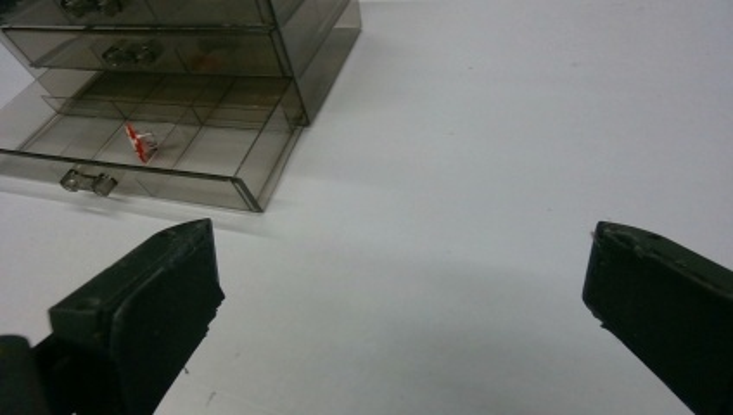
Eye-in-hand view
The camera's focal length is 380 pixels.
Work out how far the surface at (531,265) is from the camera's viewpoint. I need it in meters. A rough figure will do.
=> About 0.17 m
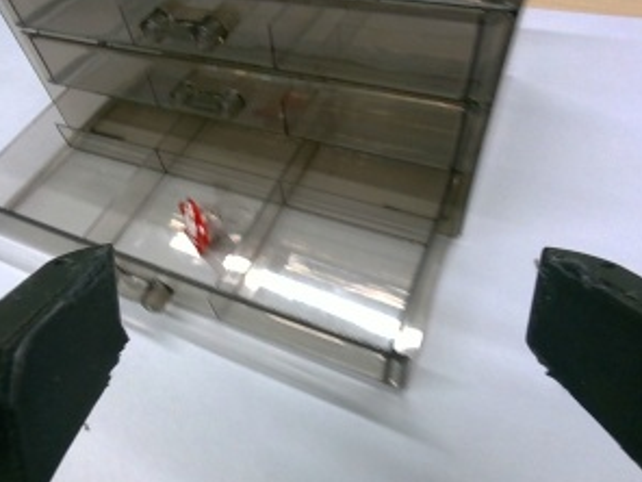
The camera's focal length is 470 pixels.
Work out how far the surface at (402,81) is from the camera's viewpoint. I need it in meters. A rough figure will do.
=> About 0.16 m
